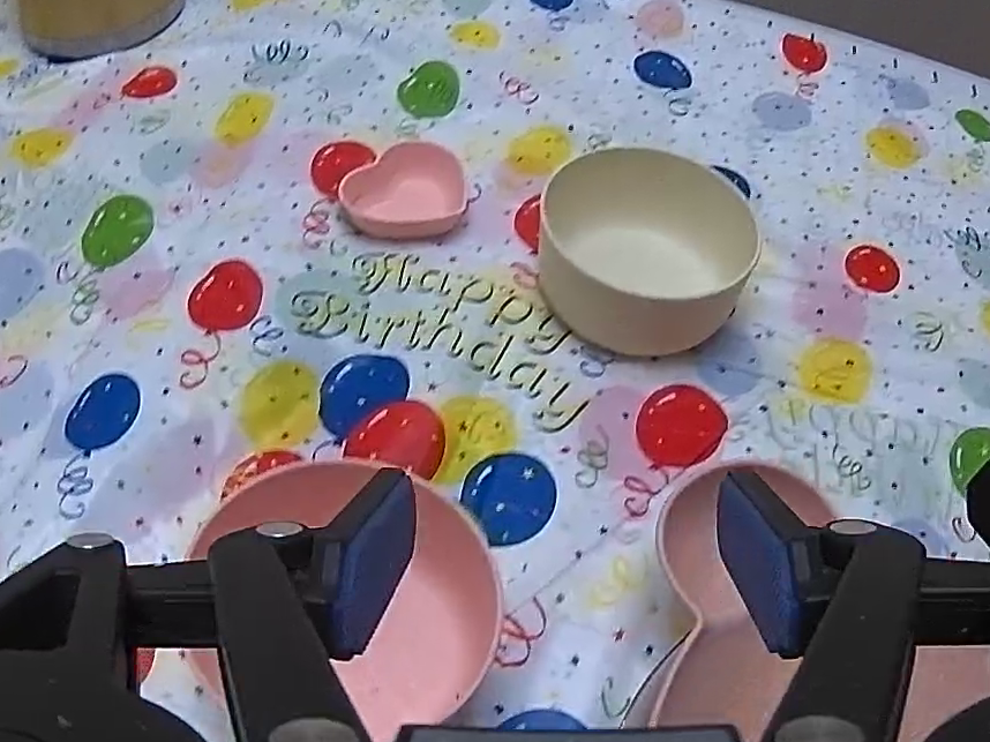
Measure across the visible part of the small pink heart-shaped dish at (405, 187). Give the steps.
Real size: about 7.4 cm
Edges: (337, 196), (468, 187)
Size in the image = sqrt((468 - 337)^2 + (196 - 187)^2) = 131 px
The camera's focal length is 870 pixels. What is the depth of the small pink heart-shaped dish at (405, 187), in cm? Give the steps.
Depth = focal length * real size / size in the image = 870 * 7.4 / 131 = 49.1 cm
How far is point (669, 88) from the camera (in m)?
0.60
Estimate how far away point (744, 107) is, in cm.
59.6
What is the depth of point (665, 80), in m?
0.61
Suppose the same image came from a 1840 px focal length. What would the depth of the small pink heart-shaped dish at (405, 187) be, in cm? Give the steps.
Depth = focal length * real size / size in the image = 1840 * 7.4 / 131 = 103.9 cm
